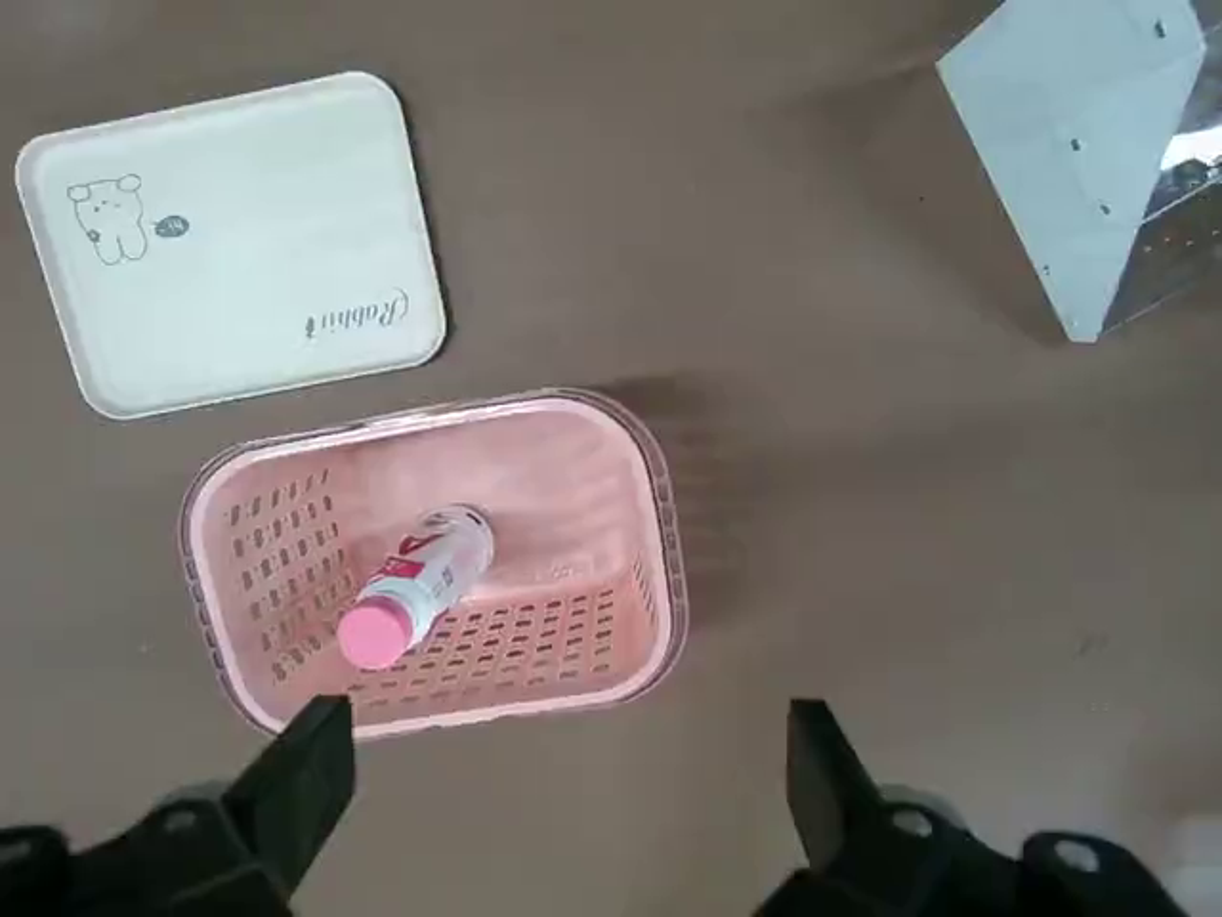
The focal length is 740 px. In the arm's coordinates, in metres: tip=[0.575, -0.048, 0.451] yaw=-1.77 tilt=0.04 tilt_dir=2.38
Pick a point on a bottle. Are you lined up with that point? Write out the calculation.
Bottle: at (443, 554)
Spot straight below the gripper: (624, 443)
Offset right in the picture ≈ -0.120 m
Offset up in the picture ≈ -0.062 m
Picture right, in the arm's axes = (cos(yaw), sin(yaw)) = (cos(-1.77), sin(-1.77)) = (-0.198, -0.980)
Picture up, in the arm's axes = (-sin(yaw), cos(yaw)) = (0.980, -0.198)
Move = offset right × picture right + offset up × picture up = -0.120 × (-0.198, -0.980) + (-0.062) × (0.980, -0.198) = (-0.037, 0.130) m
Target = tip + move = (0.575, -0.048) + (-0.037, 0.130) = (0.538, 0.082) m
Length of the move = √((-0.037)² + 0.130²) = 0.135 m
Lined up (within 0.02 m)? 0.135 ≥ 0.02, so no
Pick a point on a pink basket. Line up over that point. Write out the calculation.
Pink basket: at (575, 621)
Spot straight below the gripper: (624, 443)
Offset right in the picture ≈ -0.035 m
Offset up in the picture ≈ -0.128 m
Picture right, in the arm's axes = (cos(yaw), sin(yaw)) = (cos(-1.77), sin(-1.77)) = (-0.198, -0.980)
Picture up, in the arm's axes = (-sin(yaw), cos(yaw)) = (0.980, -0.198)
Move = offset right × picture right + offset up × picture up = -0.035 × (-0.198, -0.980) + (-0.128) × (0.980, -0.198) = (-0.119, 0.060) m
Target = tip + move = (0.575, -0.048) + (-0.119, 0.060) = (0.456, 0.012) m
Length of the move = √((-0.119)² + 0.060²) = 0.133 m
Lined up already (within 0.02 m)? 0.133 ≥ 0.02, so no
